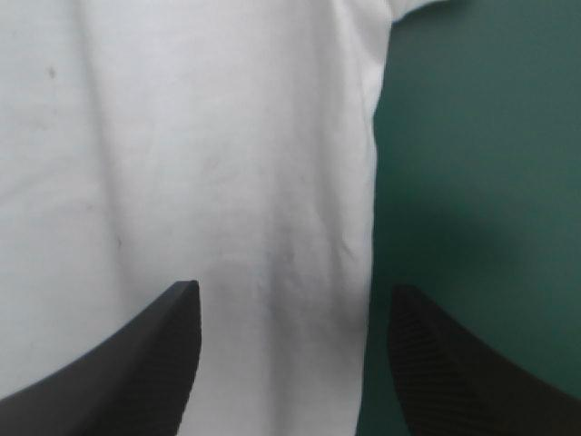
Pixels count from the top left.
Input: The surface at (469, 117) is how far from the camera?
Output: approximately 4.7 inches
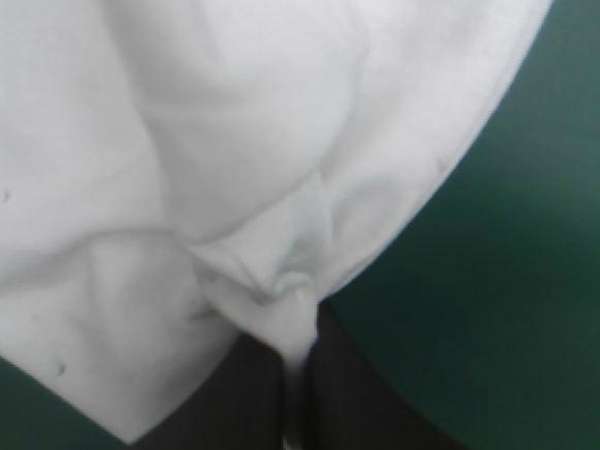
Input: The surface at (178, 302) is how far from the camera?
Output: approximately 4.8 inches
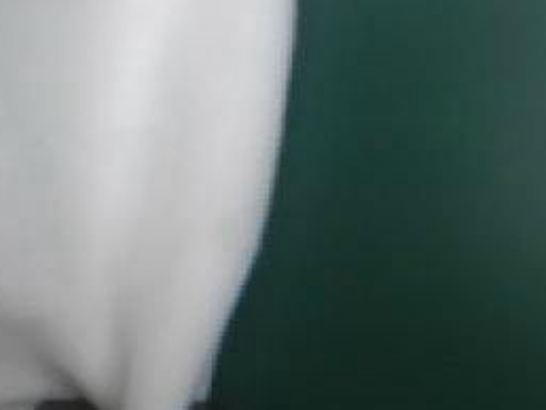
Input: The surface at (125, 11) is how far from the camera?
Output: approximately 4.7 inches
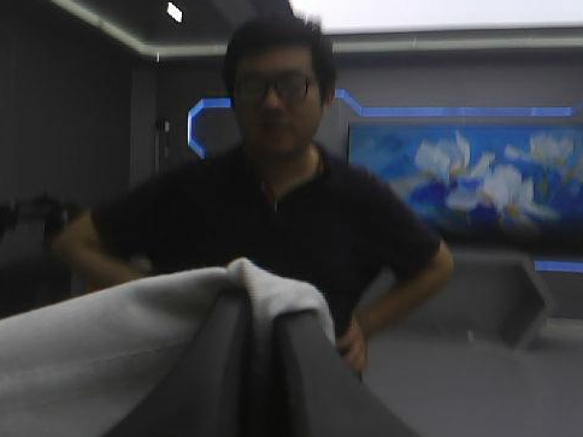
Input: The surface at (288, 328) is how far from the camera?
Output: approximately 4.0 inches
